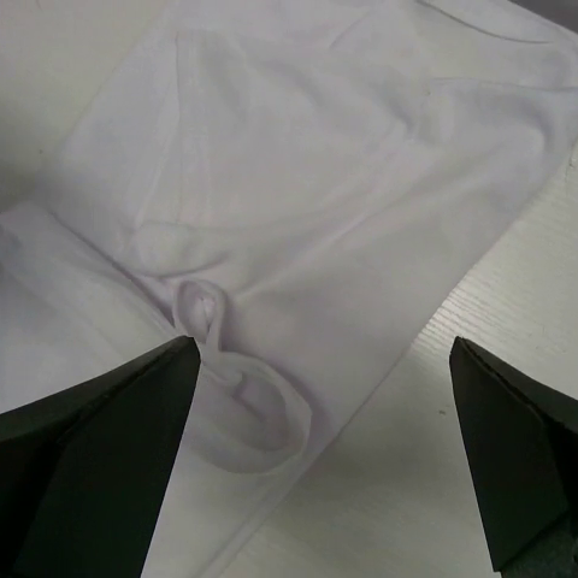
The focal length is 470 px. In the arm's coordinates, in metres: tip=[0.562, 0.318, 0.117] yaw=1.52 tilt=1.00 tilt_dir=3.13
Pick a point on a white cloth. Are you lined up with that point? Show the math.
White cloth: at (301, 163)
Spot straight below the gripper: (343, 348)
Offset right in the image ≈ -0.024 m
Offset up in the image ≈ 0.099 m
Image right, in the arm's axes = (cos(yaw), sin(yaw)) = (cos(1.52), sin(1.52)) = (0.051, 0.999)
Image up, in the arm's axes = (-sin(yaw), cos(yaw)) = (-0.999, 0.051)
Move = offset right × image right + offset up × image up = -0.024 × (0.051, 0.999) + 0.099 × (-0.999, 0.051) = (-0.100, -0.019) m
Target = tip + move = (0.562, 0.318) + (-0.100, -0.019) = (0.462, 0.299) m
Distance to move = √((-0.100)² + (-0.019)²) = 0.102 m
Lined up (within 0.02 m)? 0.102 ≥ 0.02, so no
